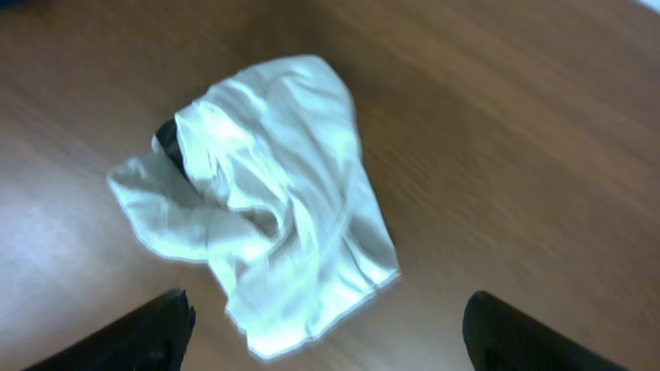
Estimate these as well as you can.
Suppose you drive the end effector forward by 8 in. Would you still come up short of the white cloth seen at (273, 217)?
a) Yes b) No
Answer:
b
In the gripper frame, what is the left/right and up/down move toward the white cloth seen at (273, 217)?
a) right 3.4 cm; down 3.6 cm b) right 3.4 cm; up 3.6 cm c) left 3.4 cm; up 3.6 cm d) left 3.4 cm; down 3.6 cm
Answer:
d
